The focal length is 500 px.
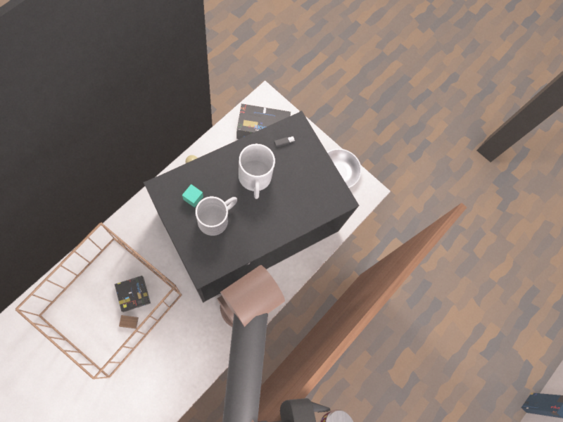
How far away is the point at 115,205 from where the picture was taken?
7.392ft

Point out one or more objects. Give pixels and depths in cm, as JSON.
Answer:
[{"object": "plug", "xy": [283, 141], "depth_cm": 133.0}, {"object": "block", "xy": [128, 321], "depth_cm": 140.8}, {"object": "mug", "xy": [213, 214], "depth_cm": 126.2}, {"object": "cube", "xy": [193, 195], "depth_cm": 123.9}]

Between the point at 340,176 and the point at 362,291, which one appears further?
the point at 362,291

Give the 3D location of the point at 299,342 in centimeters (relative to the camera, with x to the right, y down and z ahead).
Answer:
(8.4, 61.6, 235.2)

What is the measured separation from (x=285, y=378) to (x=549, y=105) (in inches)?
63.66

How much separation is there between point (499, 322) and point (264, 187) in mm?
1733

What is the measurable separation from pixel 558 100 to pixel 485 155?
2.000 feet

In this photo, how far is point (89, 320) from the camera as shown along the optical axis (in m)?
1.414

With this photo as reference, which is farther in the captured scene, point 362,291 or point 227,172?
point 362,291

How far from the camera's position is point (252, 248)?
1.250 meters

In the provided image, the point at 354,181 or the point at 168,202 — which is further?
the point at 354,181

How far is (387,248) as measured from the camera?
2531 mm

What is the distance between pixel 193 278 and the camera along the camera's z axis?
1214mm

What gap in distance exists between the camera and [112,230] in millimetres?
1496

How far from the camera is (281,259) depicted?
1511 mm

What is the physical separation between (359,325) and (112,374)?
0.684m

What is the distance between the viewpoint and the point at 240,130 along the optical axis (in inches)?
61.45

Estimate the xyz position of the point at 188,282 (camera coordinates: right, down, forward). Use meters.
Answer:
(-0.271, 0.209, 1.473)
